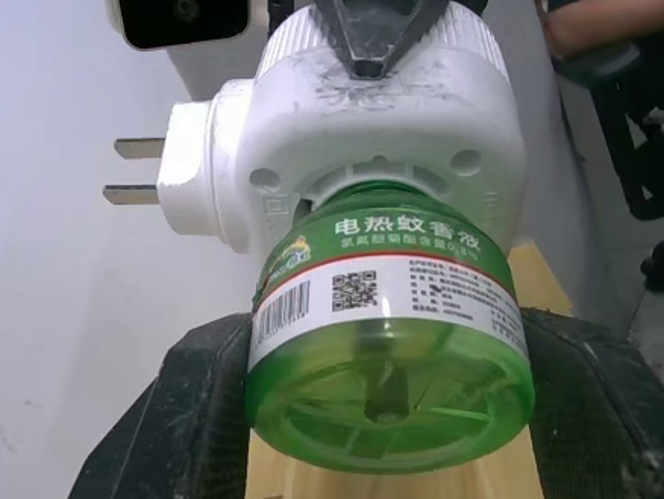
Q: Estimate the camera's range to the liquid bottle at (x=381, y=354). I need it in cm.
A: 7.3 centimetres, roughly.
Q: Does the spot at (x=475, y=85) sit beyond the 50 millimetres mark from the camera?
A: yes
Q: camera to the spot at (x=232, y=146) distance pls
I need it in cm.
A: About 11.6 centimetres.
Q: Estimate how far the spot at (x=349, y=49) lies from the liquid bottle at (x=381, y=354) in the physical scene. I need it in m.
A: Approximately 0.052 metres.
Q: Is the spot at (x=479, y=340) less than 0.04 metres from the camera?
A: no
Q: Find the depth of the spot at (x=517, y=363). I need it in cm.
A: Estimated at 7.7 centimetres.
